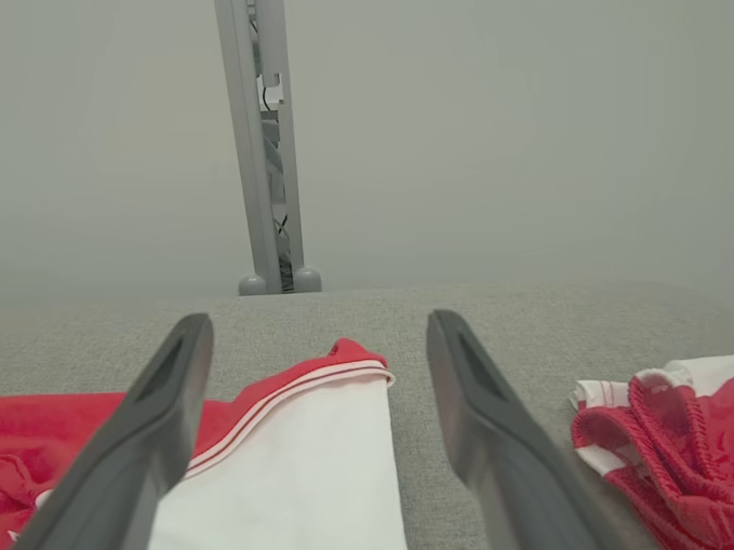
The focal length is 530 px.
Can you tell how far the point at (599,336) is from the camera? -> 15.1 inches.
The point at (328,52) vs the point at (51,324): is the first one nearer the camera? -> No.
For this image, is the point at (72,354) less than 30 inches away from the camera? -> Yes.
